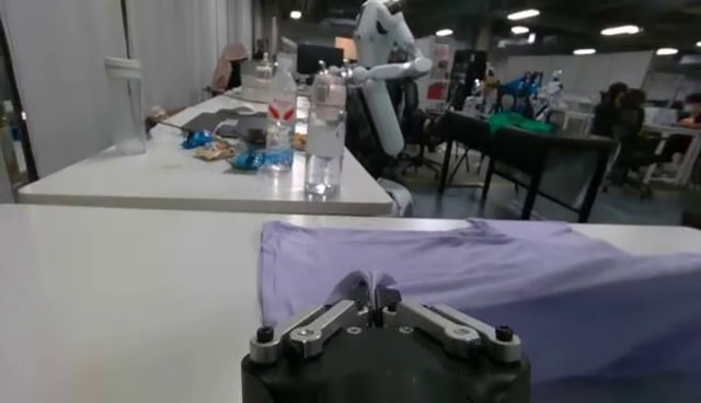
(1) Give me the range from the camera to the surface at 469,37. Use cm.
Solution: 545.2 centimeters
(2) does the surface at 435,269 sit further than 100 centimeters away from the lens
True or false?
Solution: false
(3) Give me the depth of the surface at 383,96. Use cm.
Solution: 207.3 centimeters
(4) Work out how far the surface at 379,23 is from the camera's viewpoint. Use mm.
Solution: 1926 millimeters
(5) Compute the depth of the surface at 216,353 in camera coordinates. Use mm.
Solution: 291 millimeters
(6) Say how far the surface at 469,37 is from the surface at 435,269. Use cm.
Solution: 590.1 centimeters
